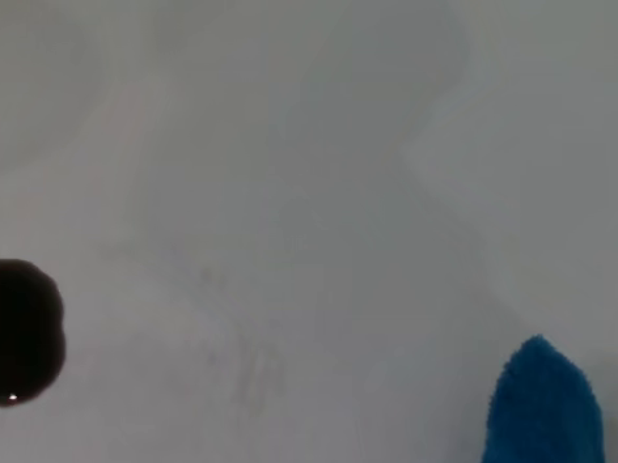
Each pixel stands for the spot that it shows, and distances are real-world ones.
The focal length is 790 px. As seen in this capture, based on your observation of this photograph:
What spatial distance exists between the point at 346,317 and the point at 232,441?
0.052m

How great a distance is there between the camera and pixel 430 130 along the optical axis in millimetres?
283

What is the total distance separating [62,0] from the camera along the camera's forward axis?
301 millimetres

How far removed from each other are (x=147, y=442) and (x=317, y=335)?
0.061 metres

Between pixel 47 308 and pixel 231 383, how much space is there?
63 mm

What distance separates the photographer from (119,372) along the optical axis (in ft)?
0.827

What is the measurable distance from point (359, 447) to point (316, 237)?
0.231 ft

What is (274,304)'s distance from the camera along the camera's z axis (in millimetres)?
260

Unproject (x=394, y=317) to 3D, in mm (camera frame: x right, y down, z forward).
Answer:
(28, 28, 259)

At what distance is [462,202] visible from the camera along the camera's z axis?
27.4 cm

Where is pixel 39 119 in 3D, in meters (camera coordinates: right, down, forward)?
(-0.092, -0.039, 0.283)

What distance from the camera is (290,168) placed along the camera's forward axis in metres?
0.277

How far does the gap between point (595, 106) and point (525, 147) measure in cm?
3.2

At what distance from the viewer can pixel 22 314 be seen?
0.258 metres

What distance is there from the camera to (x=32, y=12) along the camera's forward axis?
29.9 cm

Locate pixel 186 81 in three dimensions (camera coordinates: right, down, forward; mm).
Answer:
(-44, -54, 289)

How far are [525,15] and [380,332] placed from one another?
5.47 inches

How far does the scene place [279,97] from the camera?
0.943 ft
